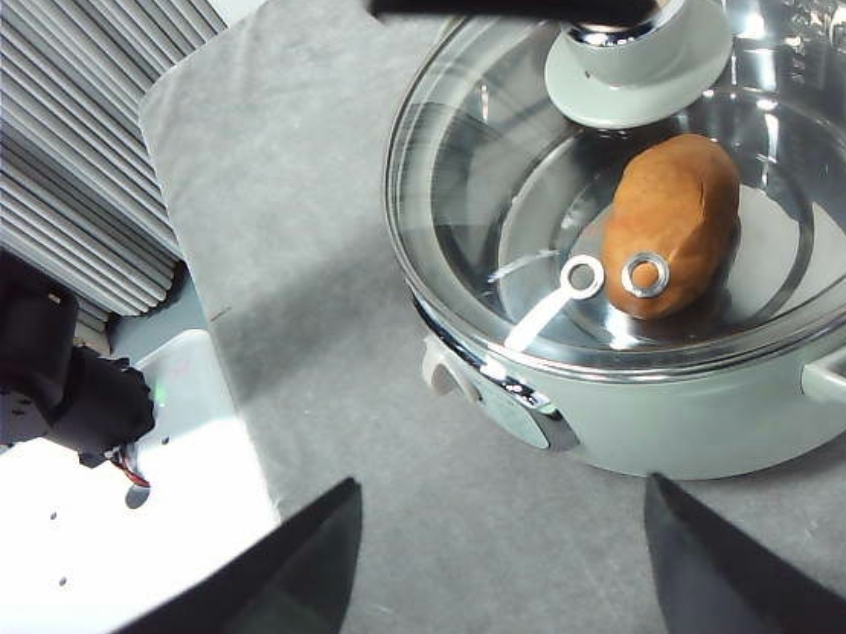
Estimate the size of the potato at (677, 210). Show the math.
Physical size ≈ 9.0 cm
Endpoints: (634, 318), (707, 139)
Size in the image = √((707 - 634)² + (318 - 139)²) = 193 px
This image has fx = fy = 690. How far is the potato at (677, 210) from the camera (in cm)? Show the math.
Depth = focal length · physical size / size in the image = 690 · 9.0 / 193 = 32.2 cm
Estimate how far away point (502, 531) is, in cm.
37.0
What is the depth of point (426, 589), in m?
0.369
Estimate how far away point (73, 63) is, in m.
1.302
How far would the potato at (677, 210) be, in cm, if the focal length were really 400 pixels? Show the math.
Depth = focal length · physical size / size in the image = 400 · 9.0 / 193 = 18.7 cm
